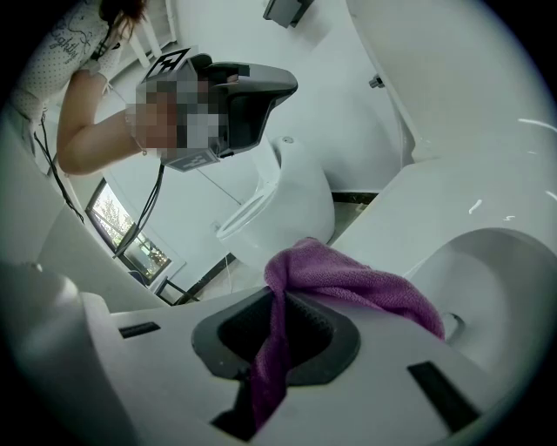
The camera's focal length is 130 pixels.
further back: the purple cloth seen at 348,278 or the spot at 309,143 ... The spot at 309,143.
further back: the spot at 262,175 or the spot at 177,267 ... The spot at 177,267.
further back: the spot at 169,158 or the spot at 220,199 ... The spot at 220,199.
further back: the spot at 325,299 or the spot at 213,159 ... The spot at 213,159.
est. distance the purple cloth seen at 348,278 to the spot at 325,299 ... 24mm.
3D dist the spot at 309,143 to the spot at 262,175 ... 397mm.
